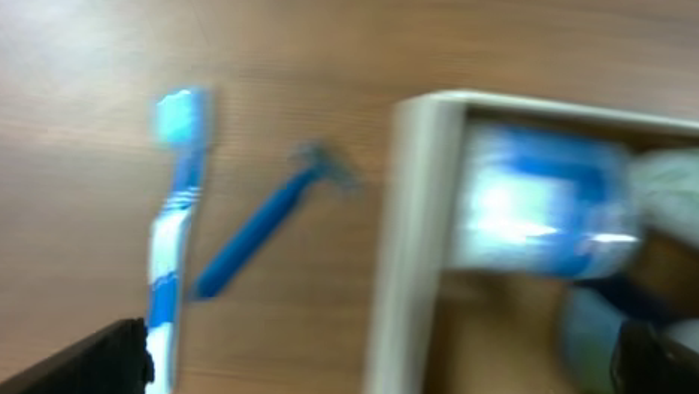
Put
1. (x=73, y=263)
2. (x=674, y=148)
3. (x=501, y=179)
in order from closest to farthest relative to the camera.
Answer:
(x=501, y=179)
(x=674, y=148)
(x=73, y=263)

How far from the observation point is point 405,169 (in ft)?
0.94

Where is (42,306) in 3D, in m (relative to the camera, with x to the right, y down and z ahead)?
(-0.179, 0.064, 0.298)

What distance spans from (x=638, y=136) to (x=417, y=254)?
0.502 ft

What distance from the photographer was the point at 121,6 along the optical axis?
27.1 centimetres

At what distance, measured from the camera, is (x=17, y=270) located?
294 mm

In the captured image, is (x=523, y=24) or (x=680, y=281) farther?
(x=680, y=281)

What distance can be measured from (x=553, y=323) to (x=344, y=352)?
13.3 centimetres

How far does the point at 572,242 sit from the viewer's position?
0.21m

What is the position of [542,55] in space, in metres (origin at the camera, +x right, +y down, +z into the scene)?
(0.115, -0.084, 0.276)

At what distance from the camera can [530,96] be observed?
11.03 inches

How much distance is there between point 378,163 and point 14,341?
0.24 metres

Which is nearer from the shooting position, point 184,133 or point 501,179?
point 501,179

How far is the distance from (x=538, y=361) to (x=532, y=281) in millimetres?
54

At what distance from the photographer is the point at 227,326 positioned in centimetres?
30.2

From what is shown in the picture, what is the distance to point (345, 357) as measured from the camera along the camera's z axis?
0.30 metres

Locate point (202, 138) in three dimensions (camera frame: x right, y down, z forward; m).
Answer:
(-0.084, -0.034, 0.283)

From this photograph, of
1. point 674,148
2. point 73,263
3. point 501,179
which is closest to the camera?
point 501,179

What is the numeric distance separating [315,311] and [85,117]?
0.566 ft

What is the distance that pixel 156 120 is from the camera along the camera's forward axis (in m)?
0.28

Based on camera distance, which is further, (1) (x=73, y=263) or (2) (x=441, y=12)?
(1) (x=73, y=263)

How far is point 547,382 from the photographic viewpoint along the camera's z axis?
12.20 inches

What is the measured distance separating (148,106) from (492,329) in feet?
0.80
